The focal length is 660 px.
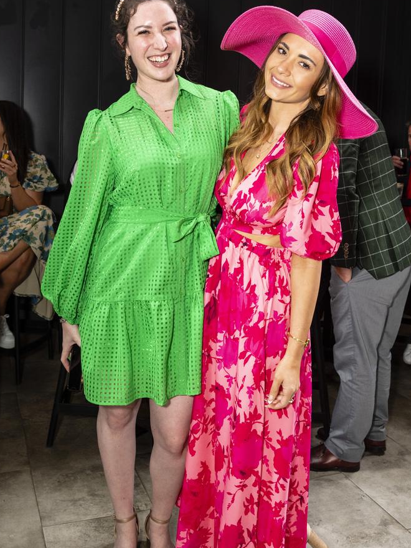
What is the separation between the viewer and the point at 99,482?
96.7 inches

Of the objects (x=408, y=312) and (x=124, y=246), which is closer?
(x=124, y=246)

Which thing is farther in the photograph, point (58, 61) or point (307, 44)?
point (58, 61)

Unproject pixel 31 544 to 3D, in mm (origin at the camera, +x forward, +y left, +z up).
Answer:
(2043, 543, -844)

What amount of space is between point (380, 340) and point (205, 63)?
2.92 meters

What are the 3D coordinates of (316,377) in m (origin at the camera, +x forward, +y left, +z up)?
(3.15, -0.53, -0.49)

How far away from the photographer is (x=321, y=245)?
1.55 meters

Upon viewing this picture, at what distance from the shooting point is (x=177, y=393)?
171 cm

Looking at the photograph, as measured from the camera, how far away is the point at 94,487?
2.41 meters

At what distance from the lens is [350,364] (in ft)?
8.28

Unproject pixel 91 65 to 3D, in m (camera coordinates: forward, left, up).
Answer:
(4.52, 0.78, 1.43)

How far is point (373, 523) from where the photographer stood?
221 cm

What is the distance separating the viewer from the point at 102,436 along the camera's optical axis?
1.79 m

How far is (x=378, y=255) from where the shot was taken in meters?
2.40

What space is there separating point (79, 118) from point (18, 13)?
2.50 ft

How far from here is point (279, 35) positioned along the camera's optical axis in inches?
67.7

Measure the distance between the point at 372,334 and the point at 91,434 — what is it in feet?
4.23

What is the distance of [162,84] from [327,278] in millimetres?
1481

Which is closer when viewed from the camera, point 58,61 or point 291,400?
point 291,400

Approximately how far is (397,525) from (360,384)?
1.71 feet

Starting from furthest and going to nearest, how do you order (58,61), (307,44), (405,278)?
(58,61) → (405,278) → (307,44)

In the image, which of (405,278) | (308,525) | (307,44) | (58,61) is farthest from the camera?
(58,61)

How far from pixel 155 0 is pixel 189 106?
27 centimetres
